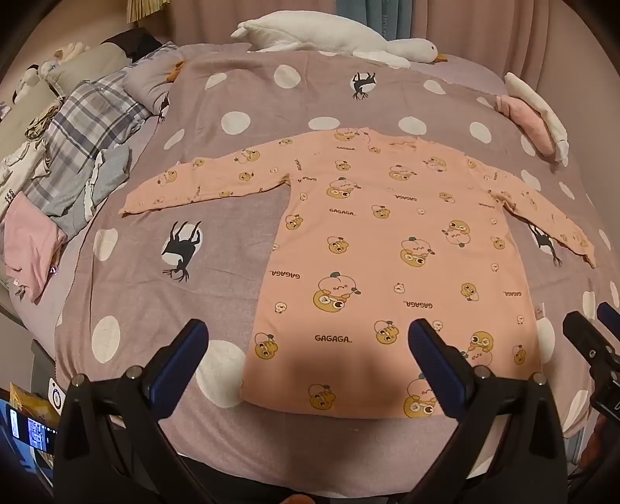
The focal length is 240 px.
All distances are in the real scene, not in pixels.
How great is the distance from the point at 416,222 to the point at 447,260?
2.67 inches

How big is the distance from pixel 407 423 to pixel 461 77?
3.604 feet

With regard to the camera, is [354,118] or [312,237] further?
[354,118]

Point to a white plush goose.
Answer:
(329, 39)

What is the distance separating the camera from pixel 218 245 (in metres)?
0.298

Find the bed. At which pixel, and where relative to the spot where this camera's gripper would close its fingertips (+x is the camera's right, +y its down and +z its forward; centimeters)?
(128,310), offset (-24.6, 4.1, 11.4)

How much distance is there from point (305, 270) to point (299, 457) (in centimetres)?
20.0

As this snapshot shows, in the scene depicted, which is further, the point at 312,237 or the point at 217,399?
the point at 312,237

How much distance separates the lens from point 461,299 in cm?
23.6

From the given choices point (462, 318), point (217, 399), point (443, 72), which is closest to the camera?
point (217, 399)

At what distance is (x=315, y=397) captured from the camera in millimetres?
190

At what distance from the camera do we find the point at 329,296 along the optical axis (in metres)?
0.249

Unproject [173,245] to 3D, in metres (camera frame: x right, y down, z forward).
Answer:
(-0.199, -0.012, 0.303)

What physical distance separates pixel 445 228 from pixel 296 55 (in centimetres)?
56.7

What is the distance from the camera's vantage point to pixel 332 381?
199mm

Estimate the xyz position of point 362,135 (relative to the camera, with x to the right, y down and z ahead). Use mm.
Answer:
(103, -235, 423)

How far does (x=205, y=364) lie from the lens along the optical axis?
0.691ft

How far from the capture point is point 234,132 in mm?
452

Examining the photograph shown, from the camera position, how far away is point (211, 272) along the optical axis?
27.5cm
